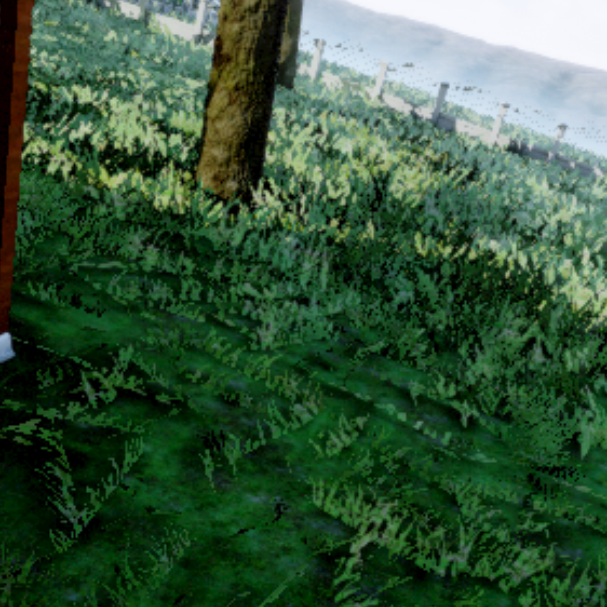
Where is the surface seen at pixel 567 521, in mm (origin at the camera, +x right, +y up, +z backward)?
(2078, -1720, -5076)

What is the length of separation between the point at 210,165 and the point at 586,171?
90.5 feet

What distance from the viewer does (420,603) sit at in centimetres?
385

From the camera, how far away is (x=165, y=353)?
602 centimetres

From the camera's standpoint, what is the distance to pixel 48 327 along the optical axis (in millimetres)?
5928

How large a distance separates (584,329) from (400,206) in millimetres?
5103

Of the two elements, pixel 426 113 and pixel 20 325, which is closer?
pixel 20 325

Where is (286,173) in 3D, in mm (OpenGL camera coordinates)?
(-243, 2283, -13192)

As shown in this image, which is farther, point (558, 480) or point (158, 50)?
point (158, 50)

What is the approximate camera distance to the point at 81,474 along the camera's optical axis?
427cm

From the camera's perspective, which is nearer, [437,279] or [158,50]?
[437,279]

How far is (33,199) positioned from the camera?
862 cm

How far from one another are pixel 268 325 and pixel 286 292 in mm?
924

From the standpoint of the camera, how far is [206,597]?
355cm

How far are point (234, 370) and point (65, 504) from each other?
227cm

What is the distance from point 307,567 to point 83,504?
135 centimetres

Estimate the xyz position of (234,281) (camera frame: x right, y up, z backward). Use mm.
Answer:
(-735, 192, -7967)

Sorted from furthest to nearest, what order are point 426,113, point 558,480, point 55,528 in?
point 426,113, point 558,480, point 55,528

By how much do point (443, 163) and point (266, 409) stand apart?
18341 mm

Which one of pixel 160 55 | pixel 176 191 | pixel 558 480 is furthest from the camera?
pixel 160 55

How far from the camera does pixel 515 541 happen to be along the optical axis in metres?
4.51

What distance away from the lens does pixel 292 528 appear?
13.9 feet

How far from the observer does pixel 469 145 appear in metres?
27.5
